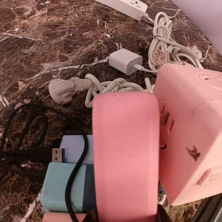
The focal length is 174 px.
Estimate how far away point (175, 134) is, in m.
0.079
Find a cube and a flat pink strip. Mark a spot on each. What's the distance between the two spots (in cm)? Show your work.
Cube: pixel (210, 131), depth ≈ 5.7 cm
Flat pink strip: pixel (125, 166), depth ≈ 7.5 cm
Offset in the image plane ≈ 3.4 cm
Depth offset = 7.5 − 5.7 = 1.8 cm
Distance = √(offset in the image plane² + depth offset²) = √(3.4² + 1.8²) = 3.8 cm
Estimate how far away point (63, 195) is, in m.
0.115
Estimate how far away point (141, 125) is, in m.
0.075
